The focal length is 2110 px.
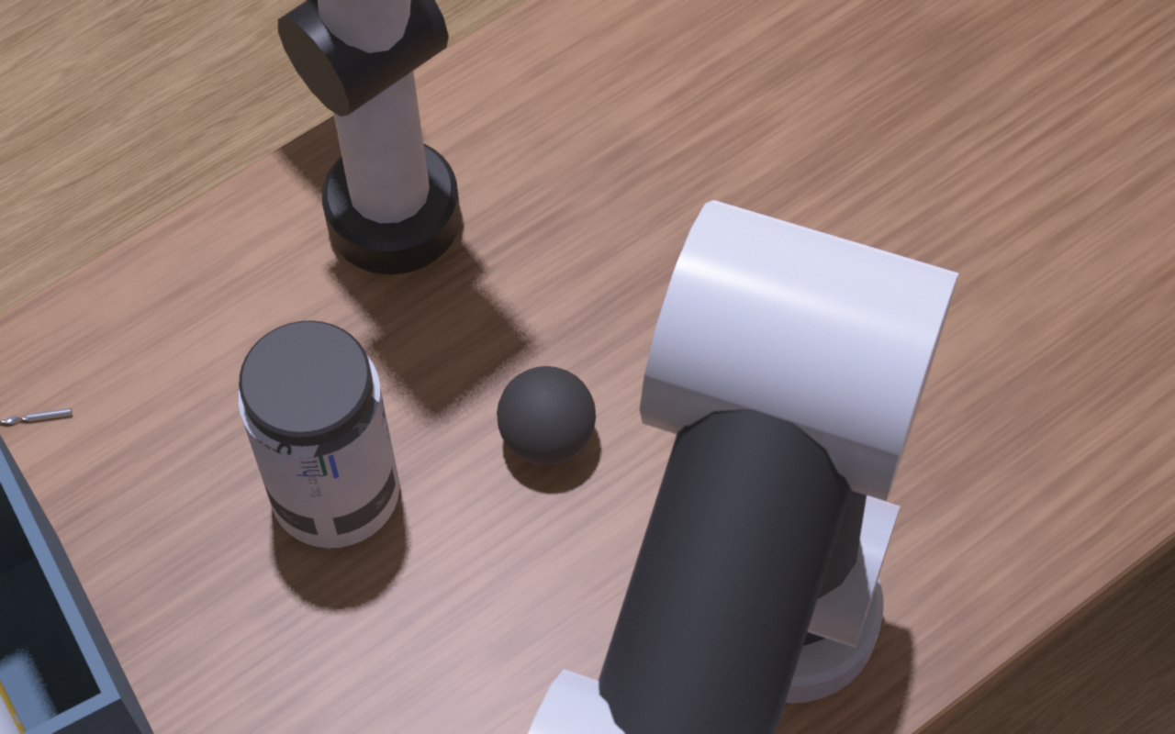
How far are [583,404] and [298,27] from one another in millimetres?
261

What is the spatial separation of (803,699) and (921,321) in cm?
54.2

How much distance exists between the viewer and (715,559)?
0.644 m

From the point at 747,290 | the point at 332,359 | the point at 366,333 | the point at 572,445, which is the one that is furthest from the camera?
the point at 366,333

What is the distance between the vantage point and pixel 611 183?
1314 millimetres

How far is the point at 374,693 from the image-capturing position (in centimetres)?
115.7

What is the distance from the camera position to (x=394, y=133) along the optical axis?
118.4cm

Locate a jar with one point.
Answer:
(319, 433)

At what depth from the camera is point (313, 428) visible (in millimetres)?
1075

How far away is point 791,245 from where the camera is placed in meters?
0.656

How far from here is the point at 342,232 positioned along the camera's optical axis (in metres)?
1.260

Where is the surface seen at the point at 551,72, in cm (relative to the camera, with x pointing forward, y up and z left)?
(135.5, 18.9, 2.3)

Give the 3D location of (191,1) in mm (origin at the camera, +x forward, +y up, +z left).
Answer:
(2284, 396, 428)

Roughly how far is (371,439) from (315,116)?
1153 millimetres

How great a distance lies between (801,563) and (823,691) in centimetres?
50.5

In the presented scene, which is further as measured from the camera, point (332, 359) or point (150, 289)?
point (150, 289)

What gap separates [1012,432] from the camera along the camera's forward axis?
123.0 cm

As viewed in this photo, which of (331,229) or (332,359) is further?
(331,229)
